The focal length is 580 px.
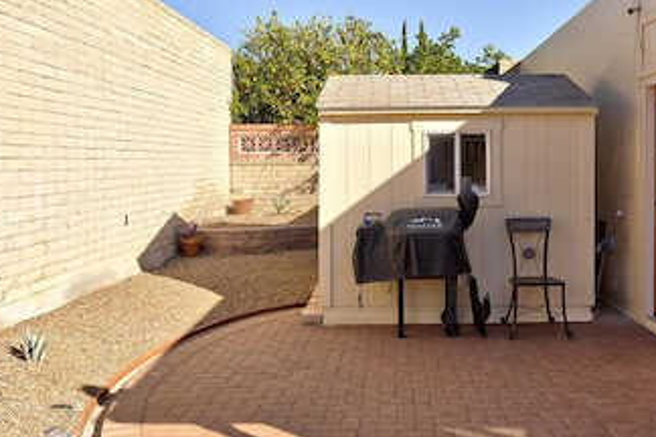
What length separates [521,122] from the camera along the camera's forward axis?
6197 millimetres

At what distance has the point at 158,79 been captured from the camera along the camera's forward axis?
9.86 metres

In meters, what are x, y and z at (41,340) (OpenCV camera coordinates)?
(-2.38, 1.01, 5.28)

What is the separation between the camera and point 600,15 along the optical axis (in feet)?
22.6

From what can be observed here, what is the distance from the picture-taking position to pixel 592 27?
23.7ft

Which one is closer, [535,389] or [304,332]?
[535,389]

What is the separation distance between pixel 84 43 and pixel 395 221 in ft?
15.5

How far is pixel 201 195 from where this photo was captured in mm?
11908

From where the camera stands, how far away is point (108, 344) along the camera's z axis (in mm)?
5988

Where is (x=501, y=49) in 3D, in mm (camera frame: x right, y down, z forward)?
(8708, -8471, 27411)

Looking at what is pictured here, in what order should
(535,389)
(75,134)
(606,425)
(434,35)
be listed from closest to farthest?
(606,425)
(535,389)
(75,134)
(434,35)

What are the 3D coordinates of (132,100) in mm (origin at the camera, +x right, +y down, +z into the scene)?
(-2873, -1811, 8911)

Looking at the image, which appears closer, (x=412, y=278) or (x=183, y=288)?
(x=412, y=278)

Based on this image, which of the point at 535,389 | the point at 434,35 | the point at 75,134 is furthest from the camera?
the point at 434,35

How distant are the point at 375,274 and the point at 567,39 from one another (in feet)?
16.9

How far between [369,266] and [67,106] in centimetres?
422

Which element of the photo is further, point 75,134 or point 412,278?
point 75,134

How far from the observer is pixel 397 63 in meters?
21.7

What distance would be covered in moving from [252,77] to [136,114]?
396 inches

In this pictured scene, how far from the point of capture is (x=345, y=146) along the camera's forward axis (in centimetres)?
649

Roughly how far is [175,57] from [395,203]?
234 inches

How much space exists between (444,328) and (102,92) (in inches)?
216

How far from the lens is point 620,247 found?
6.57 metres
